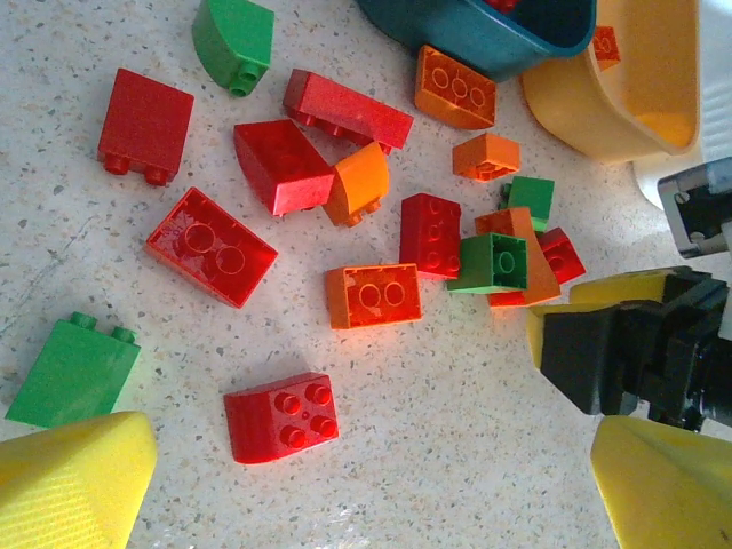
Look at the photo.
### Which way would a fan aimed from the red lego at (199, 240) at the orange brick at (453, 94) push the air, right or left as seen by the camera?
right

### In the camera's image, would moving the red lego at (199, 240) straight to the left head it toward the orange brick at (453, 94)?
no

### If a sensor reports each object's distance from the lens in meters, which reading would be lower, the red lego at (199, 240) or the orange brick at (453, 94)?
the red lego

